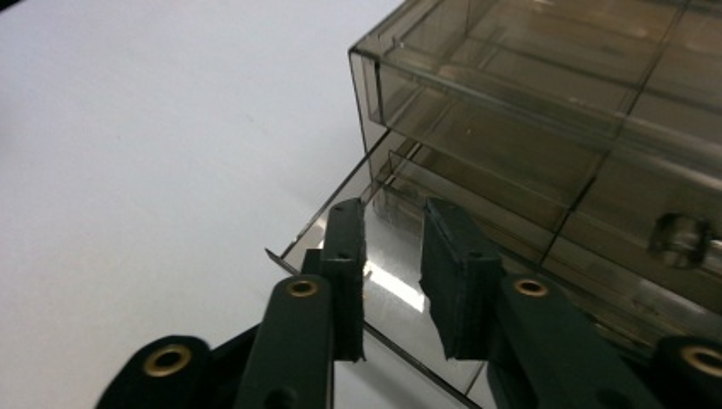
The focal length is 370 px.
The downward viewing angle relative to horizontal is 57°.
